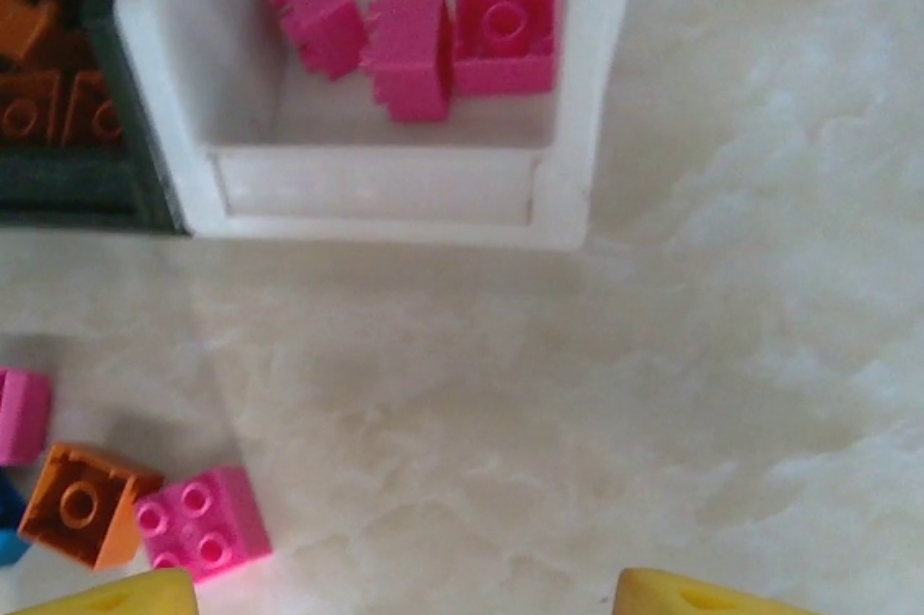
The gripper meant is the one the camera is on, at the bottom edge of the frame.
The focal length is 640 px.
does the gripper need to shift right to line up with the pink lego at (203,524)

no

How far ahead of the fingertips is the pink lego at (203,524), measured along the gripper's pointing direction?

~8.6 cm

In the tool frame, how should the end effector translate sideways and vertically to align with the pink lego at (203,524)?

6.1 cm to the left / 5.9 cm down

